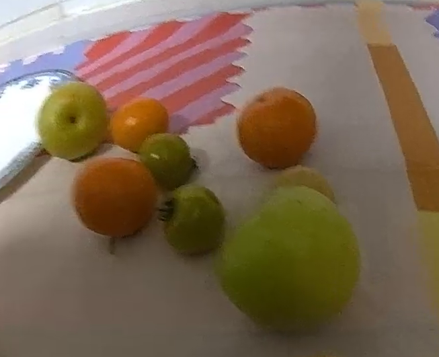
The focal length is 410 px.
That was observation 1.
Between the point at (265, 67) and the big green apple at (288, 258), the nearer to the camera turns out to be the big green apple at (288, 258).
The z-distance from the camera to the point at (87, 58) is 16.0 inches.
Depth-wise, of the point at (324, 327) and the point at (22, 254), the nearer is the point at (324, 327).
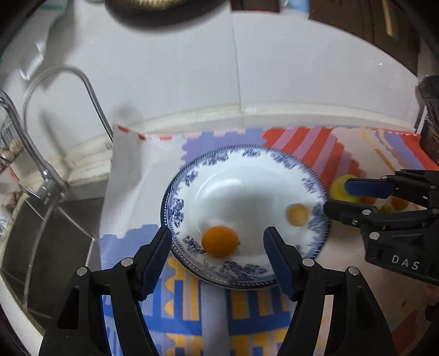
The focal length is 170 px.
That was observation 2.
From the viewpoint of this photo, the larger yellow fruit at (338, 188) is 6.6 inches away.
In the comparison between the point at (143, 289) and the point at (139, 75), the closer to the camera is the point at (143, 289).
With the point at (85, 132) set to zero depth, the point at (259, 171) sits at -2.3 inches.
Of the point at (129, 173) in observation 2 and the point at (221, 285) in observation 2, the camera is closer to the point at (221, 285) in observation 2.
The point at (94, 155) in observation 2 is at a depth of 13.3 inches.
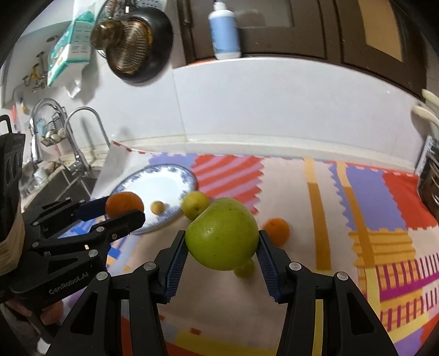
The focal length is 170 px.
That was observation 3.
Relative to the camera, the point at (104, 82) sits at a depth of 14.3 inches.
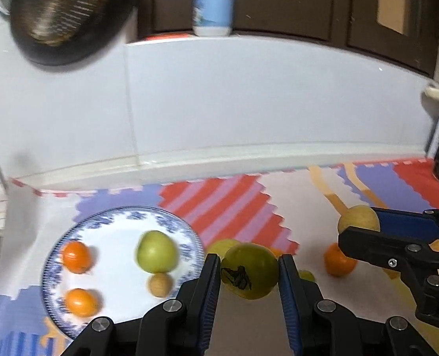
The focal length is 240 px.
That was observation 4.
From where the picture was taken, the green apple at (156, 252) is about 9.5 inches away.
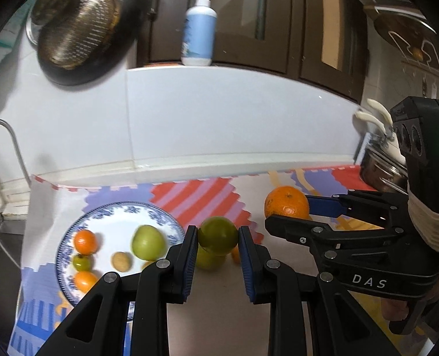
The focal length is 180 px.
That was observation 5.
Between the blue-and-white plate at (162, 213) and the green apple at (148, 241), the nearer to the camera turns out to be the green apple.
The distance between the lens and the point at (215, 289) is 7.6 inches.
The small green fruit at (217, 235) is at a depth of 4.1 inches.
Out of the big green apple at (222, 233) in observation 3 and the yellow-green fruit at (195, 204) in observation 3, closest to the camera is the big green apple.
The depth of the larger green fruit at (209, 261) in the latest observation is 7.8 inches.
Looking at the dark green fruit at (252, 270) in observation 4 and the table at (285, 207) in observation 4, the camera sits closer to the dark green fruit.
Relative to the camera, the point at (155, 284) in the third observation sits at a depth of 2.7 inches.
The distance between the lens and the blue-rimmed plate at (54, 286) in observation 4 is 8.8 inches.
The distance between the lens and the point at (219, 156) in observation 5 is 15.4 inches.
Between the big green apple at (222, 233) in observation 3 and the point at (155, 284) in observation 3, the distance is 1.9 inches.
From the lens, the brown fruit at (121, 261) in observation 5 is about 7.3 inches away.
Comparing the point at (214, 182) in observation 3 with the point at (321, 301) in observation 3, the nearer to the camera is the point at (321, 301) in observation 3.
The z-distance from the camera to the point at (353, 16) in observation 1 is 13.8 inches.
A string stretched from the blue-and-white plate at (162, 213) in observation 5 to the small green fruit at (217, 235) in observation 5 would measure 8.2 inches.
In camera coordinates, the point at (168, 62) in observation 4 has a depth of 12.8 inches.
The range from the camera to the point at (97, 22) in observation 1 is 16.3 inches.
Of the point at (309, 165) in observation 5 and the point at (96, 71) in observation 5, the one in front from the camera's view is the point at (96, 71) in observation 5.
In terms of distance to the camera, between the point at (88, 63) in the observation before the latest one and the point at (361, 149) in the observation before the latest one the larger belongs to the point at (361, 149) in the observation before the latest one.
